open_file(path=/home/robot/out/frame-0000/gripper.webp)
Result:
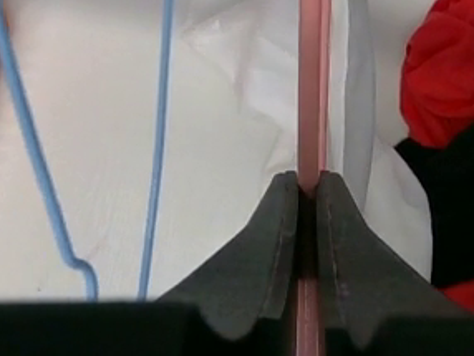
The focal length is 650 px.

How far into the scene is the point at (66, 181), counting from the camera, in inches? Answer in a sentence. The distance between the camera and the point at (66, 181) comes out to 22.9in.
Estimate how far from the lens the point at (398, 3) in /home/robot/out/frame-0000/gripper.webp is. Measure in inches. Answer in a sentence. The distance between the camera and the point at (398, 3) in /home/robot/out/frame-0000/gripper.webp comes out to 21.5in.
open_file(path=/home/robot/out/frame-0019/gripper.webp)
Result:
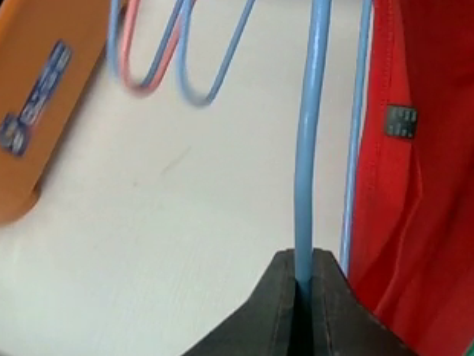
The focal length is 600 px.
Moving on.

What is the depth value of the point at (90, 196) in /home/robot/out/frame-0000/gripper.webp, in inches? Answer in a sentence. The point at (90, 196) in /home/robot/out/frame-0000/gripper.webp has a depth from the camera of 22.7in.
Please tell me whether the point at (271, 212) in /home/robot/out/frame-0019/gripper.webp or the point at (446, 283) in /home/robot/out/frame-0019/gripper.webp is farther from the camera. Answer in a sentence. From the camera's viewpoint, the farther of the point at (271, 212) in /home/robot/out/frame-0019/gripper.webp and the point at (446, 283) in /home/robot/out/frame-0019/gripper.webp is the point at (271, 212) in /home/robot/out/frame-0019/gripper.webp.
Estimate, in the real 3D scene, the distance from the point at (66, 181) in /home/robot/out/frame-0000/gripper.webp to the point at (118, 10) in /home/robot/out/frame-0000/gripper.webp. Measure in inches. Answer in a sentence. Between the point at (66, 181) in /home/robot/out/frame-0000/gripper.webp and the point at (118, 10) in /home/robot/out/frame-0000/gripper.webp, the distance is 6.3in.
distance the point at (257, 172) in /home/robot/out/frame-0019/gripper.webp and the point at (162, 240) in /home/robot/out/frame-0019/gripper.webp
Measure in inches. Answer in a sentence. Between the point at (257, 172) in /home/robot/out/frame-0019/gripper.webp and the point at (162, 240) in /home/robot/out/frame-0019/gripper.webp, the distance is 4.5in.
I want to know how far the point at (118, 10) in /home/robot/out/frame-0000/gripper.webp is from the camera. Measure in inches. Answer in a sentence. In camera coordinates, the point at (118, 10) in /home/robot/out/frame-0000/gripper.webp has a depth of 23.4in.
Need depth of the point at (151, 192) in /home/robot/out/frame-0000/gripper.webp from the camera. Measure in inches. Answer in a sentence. The point at (151, 192) in /home/robot/out/frame-0000/gripper.webp sits 22.2in from the camera.
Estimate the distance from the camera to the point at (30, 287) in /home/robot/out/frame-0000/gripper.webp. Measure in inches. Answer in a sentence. In camera coordinates, the point at (30, 287) in /home/robot/out/frame-0000/gripper.webp has a depth of 22.6in.
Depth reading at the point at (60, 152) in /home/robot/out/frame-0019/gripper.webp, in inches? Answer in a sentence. The z-distance from the camera to the point at (60, 152) in /home/robot/out/frame-0019/gripper.webp is 26.6in.
